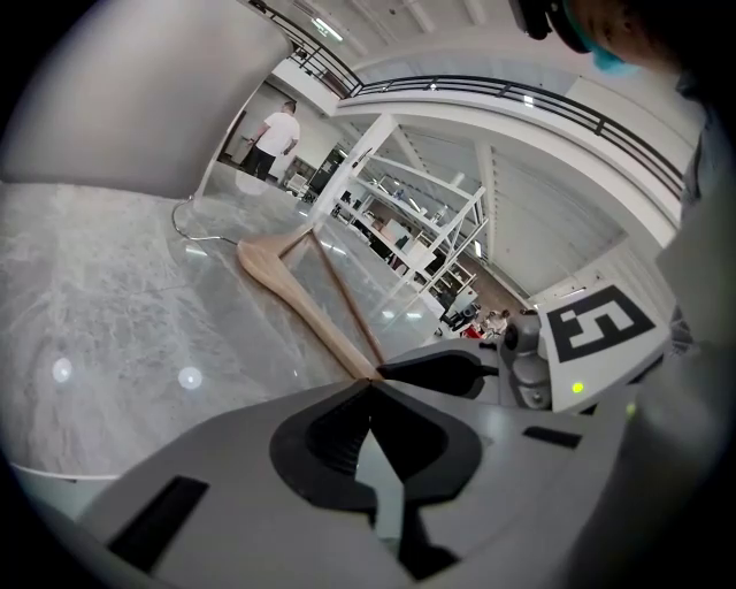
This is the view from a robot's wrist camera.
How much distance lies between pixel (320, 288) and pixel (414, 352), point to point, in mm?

141 mm

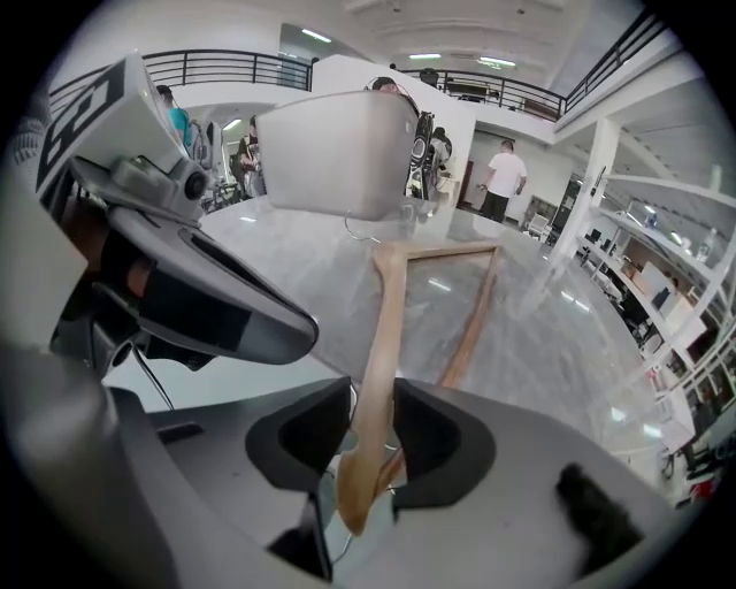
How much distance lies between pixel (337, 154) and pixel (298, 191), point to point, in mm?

128 mm

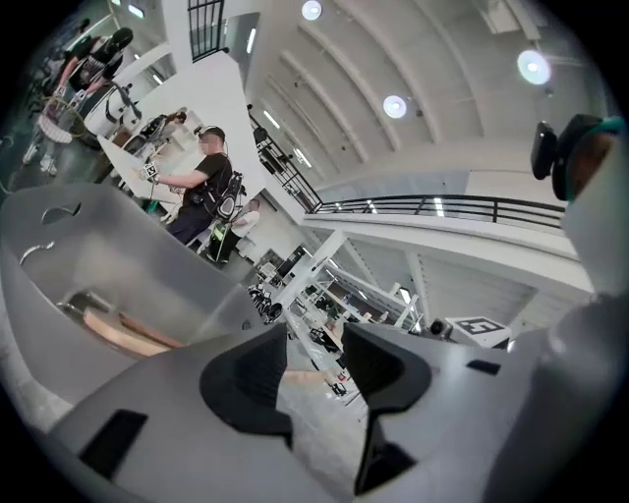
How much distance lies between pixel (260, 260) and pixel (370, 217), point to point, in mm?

4614 mm

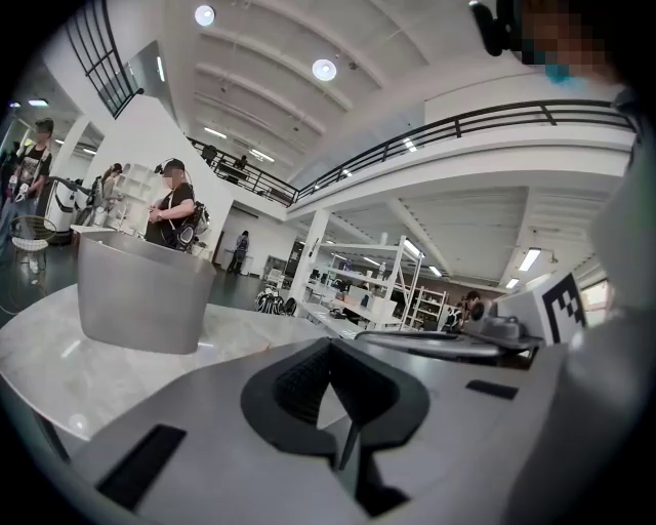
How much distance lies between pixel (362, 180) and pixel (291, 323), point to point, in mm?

2376 mm

